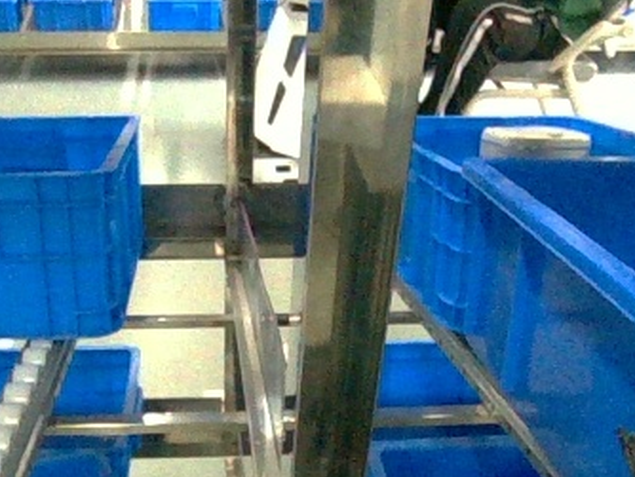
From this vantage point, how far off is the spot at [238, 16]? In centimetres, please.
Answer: 97.6 centimetres
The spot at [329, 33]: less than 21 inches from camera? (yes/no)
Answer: yes
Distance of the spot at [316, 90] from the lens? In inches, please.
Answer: 12.3 inches
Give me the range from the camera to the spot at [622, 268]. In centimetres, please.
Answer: 44.3 centimetres
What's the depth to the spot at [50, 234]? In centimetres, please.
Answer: 68.3 centimetres
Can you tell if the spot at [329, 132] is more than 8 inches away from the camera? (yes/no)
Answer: yes
